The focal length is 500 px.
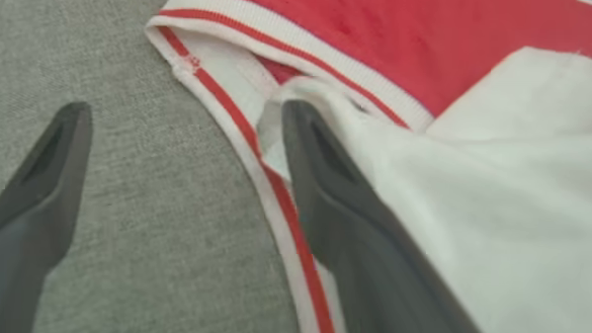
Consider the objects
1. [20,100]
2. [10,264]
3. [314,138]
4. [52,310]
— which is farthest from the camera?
[20,100]

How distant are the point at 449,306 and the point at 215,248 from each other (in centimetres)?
7.4

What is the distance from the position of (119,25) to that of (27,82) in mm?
38

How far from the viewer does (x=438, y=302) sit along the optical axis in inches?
2.85

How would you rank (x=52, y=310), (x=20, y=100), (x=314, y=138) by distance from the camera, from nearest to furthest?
(x=314, y=138), (x=52, y=310), (x=20, y=100)

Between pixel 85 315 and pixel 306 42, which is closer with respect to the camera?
pixel 85 315

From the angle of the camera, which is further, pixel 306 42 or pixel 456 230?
pixel 306 42

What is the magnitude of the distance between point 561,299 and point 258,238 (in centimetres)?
6.9

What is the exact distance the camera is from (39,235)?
7.3 cm

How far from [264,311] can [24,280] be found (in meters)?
0.072

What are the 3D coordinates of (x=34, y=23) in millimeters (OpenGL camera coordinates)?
(-90, 49, -154)

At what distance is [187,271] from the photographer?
0.131m

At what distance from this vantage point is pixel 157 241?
132 mm

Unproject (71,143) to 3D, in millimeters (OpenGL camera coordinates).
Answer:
(-41, 4, -85)

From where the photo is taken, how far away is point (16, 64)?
0.145 meters

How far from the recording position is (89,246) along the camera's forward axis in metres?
0.128

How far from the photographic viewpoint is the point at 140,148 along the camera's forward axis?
5.56 inches

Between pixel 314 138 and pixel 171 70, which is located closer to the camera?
pixel 314 138

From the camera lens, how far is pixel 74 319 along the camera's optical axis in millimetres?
120

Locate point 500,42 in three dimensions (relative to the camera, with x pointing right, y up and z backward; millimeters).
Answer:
(66, 42, -179)

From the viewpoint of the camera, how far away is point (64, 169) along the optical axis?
0.262 feet

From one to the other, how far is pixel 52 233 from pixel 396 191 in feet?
0.281

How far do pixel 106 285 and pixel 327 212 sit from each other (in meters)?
0.069
